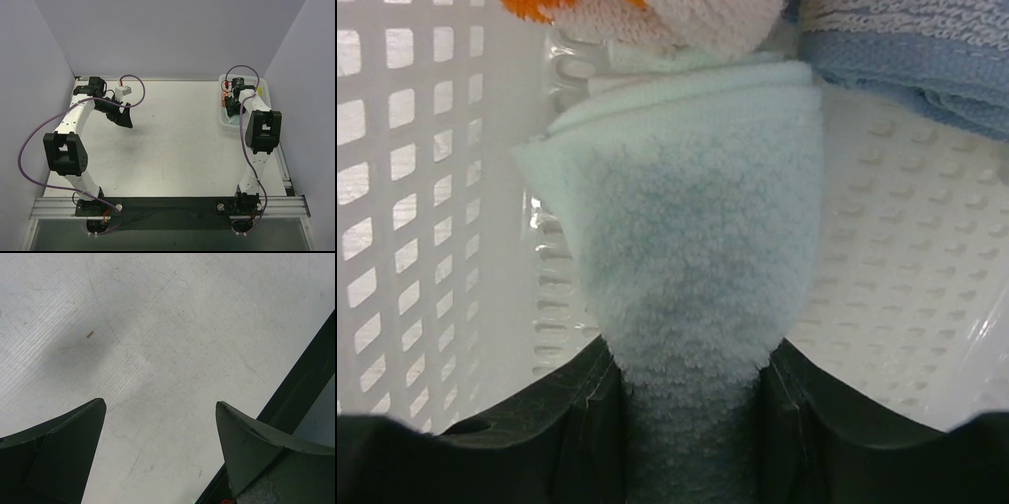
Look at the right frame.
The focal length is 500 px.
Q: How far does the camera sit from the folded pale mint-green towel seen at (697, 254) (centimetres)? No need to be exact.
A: 9 cm, roughly.
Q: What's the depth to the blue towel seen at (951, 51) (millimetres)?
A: Close to 87 mm.
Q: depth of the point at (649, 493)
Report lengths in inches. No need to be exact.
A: That's 4 in.
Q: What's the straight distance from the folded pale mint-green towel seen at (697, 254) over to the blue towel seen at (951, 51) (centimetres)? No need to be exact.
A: 6 cm or so.
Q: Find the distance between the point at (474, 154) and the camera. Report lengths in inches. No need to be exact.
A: Estimated at 6 in.
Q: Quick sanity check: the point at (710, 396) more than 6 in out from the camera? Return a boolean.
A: false
